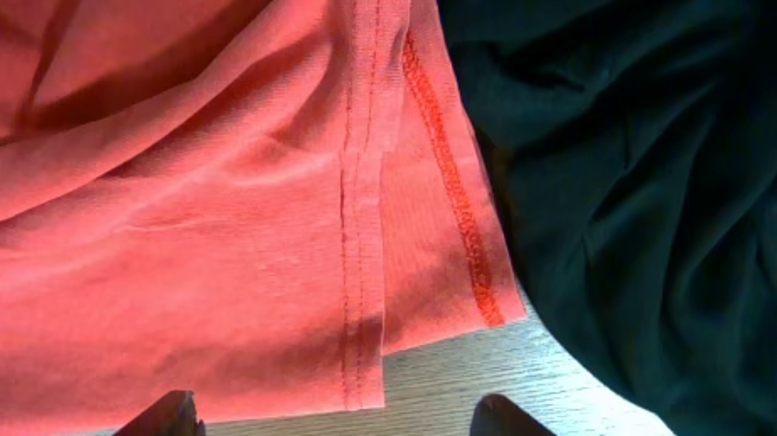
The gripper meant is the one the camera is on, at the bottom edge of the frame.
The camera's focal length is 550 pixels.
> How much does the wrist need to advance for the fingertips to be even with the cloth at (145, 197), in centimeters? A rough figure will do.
10 cm.
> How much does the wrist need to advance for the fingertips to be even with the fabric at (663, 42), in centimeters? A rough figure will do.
9 cm.
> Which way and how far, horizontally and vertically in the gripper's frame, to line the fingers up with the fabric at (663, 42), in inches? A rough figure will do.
Right: 4 in, up: 2 in.
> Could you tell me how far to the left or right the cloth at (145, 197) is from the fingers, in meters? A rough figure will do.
Left: 0.06 m.
